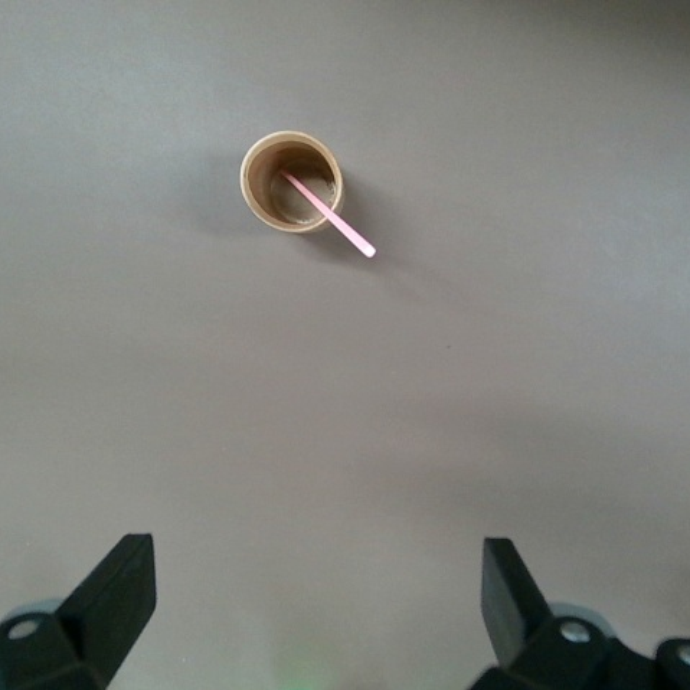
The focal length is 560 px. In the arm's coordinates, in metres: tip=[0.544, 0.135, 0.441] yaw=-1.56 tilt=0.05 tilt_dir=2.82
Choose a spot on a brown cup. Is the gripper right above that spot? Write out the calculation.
Brown cup: pixel (291, 182)
Spot straight below the gripper: (353, 336)
Offset right in the picture ~ -0.053 m
Offset up in the picture ~ 0.154 m
Picture right, in the arm's axes = (cos(yaw), sin(yaw)) = (cos(-1.56), sin(-1.56)) = (0.011, -1.000)
Picture up, in the arm's axes = (-sin(yaw), cos(yaw)) = (1.000, 0.011)
Move = offset right * picture right + offset up * picture up = -0.053 * (0.011, -1.000) + 0.154 * (1.000, 0.011) = (0.153, 0.055) m
Goal = tip + move = (0.544, 0.135) + (0.153, 0.055) = (0.697, 0.190) m
Distance to move = sqrt(0.153**2 + 0.055**2) = 0.163 m
Lined up (within 0.02 m)? 0.163 >= 0.02, so no
